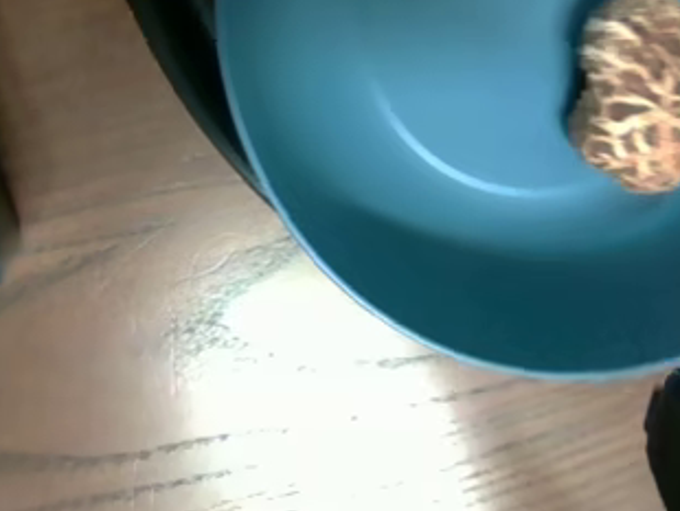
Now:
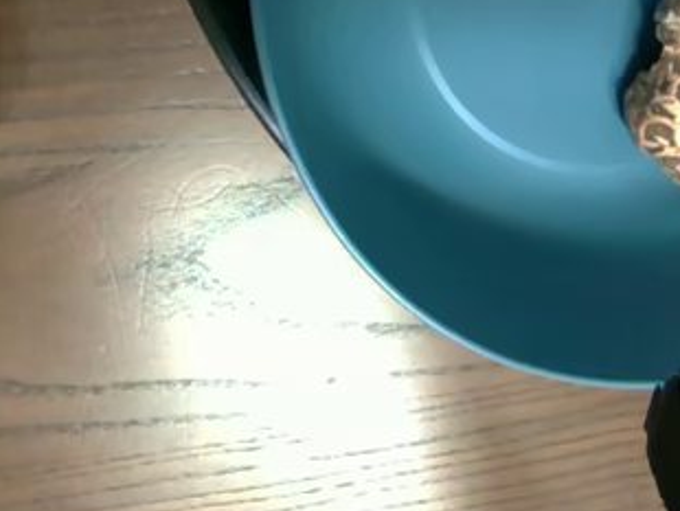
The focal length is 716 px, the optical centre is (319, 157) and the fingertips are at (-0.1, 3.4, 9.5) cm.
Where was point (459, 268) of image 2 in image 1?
[446, 293]
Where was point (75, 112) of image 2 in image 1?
[96, 205]
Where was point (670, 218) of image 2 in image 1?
[628, 222]
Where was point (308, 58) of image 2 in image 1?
[284, 129]
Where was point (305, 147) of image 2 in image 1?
[289, 203]
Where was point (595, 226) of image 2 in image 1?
[564, 241]
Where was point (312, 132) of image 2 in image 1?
[295, 190]
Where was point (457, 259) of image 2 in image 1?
[443, 286]
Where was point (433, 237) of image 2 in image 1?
[419, 269]
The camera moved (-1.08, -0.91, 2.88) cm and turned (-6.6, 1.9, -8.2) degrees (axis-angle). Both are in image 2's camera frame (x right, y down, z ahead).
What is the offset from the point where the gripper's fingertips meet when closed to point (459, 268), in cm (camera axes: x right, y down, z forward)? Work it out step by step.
Match in image 1: (446, 293)
Lens distortion: small
With the camera's turn undone = (446, 293) rotated by (6.6, -1.9, 8.2) degrees = (405, 223)
Disparity in x = 405 - 459 = -54 px
Pixels from centre = 405 - 319 = 86 px
Depth = (focal length · move right - pixels from centre · move ahead) / disparity = (716 · (-1.08) - 86 · 2.88) / (-54) = (-773.28 - 247.68) / (-54) = -1020.96 / (-54) = 18.9 cm
Right of the camera = (x - centre x) · depth / focal length = (459 - 319) · 18.9 / 716 = 3.7 cm
Down from the camera = (y - centre y) · depth / focal length = (268 - 157) · 18.9 / 716 = 2.9 cm
From the fingertips = (right, down, depth) - fingertips = (3.7, 2.9, 18.9) - (-0.1, 3.4, 9.5) = (3.8, -0.5, 9.4) cm
Would the fingertips close on that exact spot? no
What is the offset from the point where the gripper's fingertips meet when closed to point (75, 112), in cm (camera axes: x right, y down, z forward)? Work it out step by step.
Match in image 1: (96, 205)
Lens distortion: small
With the camera's turn undone = (96, 205) rotated by (6.6, -1.9, 8.2) degrees = (71, 88)
Disparity in y = 88 - 112 = -24 px
Pixels from centre = 88 - 157 = -69 px
Depth = (focal length · move down - pixels from centre · move ahead) / disparity = (716 · (-0.91) - (-69) · 2.88) / (-24) = (-651.56 - (-198.72)) / (-24) = -452.84 / (-24) = 18.9 cm
Right of the camera = (x - centre x) · depth / focal length = (75 - 319) · 18.9 / 716 = -6.4 cm
Down from the camera = (y - centre y) · depth / focal length = (112 - 157) · 18.9 / 716 = -1.2 cm
From the fingertips = (right, down, depth) - fingertips = (-6.4, -1.2, 18.9) - (-0.1, 3.4, 9.5) = (-6.3, -4.6, 9.4) cm
Would the fingertips close on that exact spot? no
